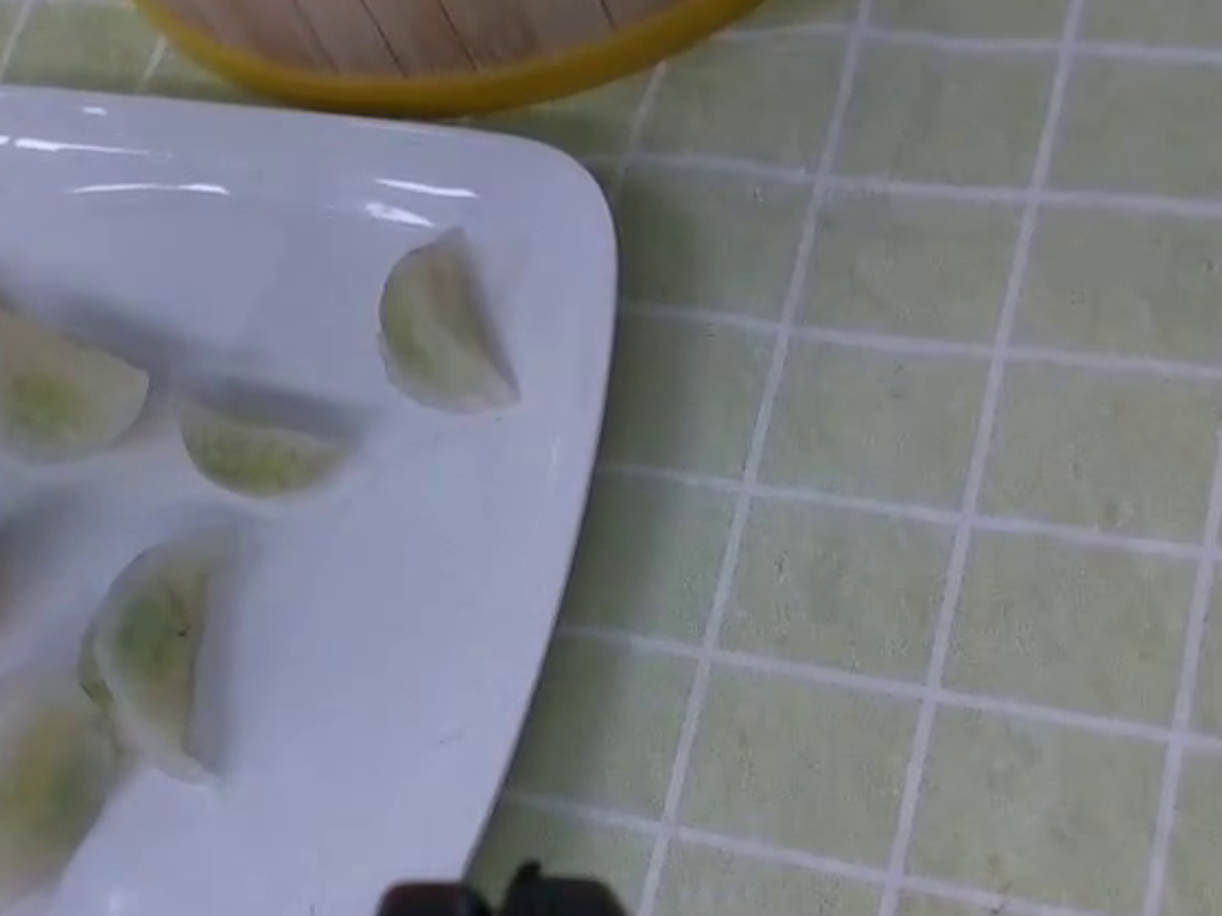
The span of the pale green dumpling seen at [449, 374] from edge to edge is 2.6 centimeters.
